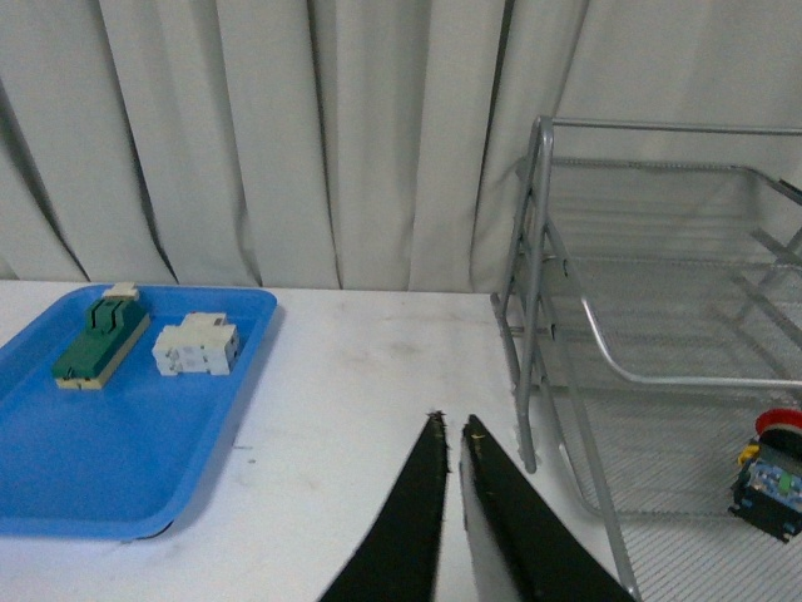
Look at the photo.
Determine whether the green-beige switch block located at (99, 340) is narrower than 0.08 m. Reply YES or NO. YES.
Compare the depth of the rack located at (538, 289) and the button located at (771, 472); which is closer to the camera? The button.
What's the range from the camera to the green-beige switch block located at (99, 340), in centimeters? ~53.0 cm.
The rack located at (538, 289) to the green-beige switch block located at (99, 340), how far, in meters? ~0.454 m.
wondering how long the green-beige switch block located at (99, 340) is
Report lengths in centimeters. ~12.8 cm.
